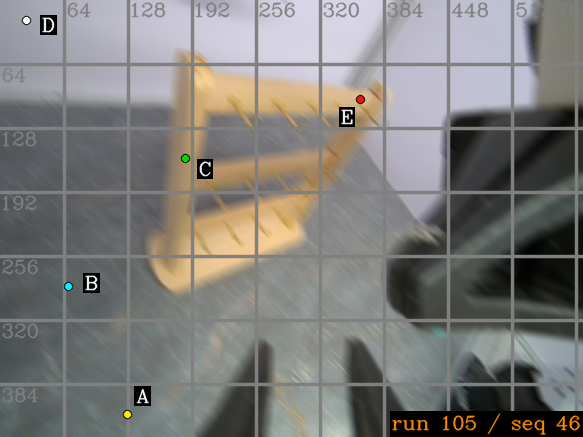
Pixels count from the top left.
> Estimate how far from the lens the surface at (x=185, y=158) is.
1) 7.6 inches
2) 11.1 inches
1) 7.6 inches
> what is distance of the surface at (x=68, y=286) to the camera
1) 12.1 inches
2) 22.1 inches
1) 12.1 inches
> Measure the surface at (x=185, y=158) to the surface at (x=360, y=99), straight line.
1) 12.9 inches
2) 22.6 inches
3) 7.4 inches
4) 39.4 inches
3) 7.4 inches
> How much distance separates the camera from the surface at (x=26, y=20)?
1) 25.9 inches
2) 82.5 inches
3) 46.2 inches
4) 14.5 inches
4) 14.5 inches
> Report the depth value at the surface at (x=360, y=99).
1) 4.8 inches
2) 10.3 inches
2) 10.3 inches
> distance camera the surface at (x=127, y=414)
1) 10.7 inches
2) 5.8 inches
1) 10.7 inches
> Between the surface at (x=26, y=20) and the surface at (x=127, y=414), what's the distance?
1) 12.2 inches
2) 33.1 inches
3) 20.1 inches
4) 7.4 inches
3) 20.1 inches
